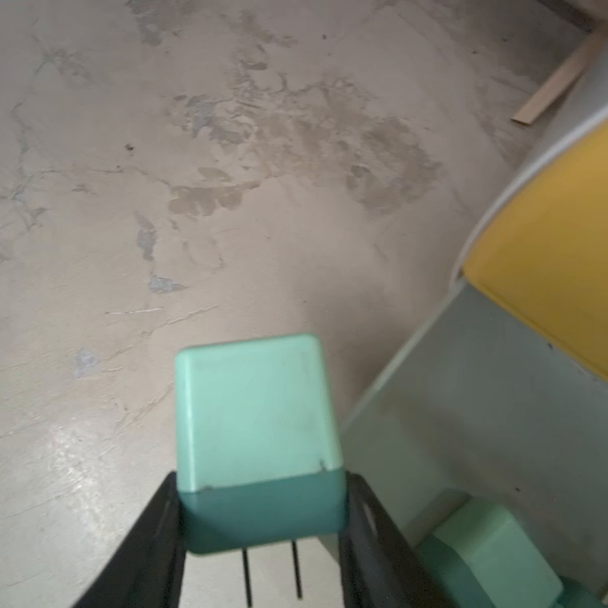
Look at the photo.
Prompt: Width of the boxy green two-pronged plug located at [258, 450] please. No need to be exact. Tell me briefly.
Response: Approximately 0.04 meters.

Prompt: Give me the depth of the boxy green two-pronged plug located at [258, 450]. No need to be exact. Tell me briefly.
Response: Somewhere near 0.08 meters.

